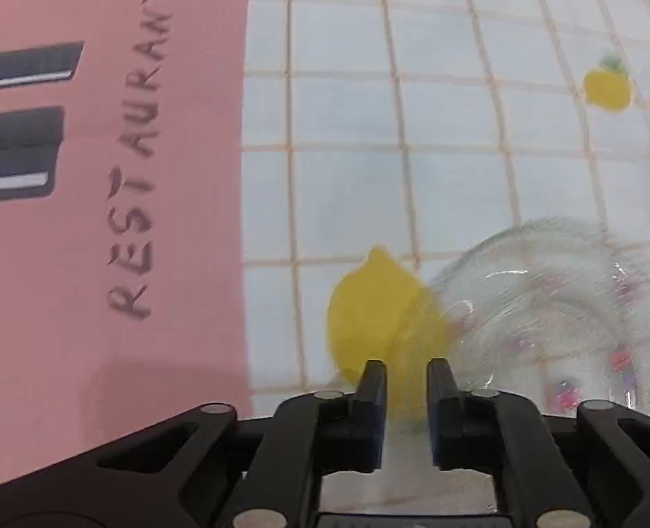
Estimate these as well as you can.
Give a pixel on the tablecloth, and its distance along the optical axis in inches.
x=480, y=76, 9.2 inches
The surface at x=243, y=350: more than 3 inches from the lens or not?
Yes.
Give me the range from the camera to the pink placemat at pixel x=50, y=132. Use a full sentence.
The pink placemat at pixel x=50, y=132 appears at a camera distance of 7.9 inches.
